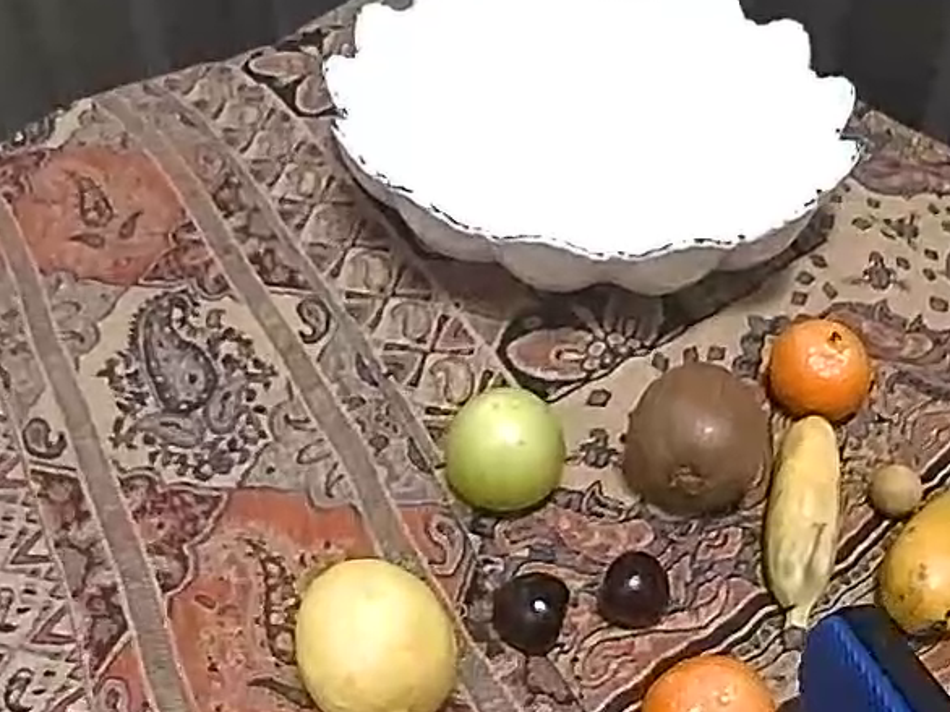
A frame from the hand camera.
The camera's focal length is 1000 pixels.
est. distance the mango at pixel (945,563) to the brown round fruit at pixel (694,437): 113 millimeters
the green apple width estimate: 49 millimeters
real distance the banana at pixel (801,519) to the white scalloped bowl at pixel (587,135): 286 millimeters
proximity winner the white scalloped bowl vs the banana: the banana
nearer the camera, the patterned cloth or the brown round fruit: the brown round fruit
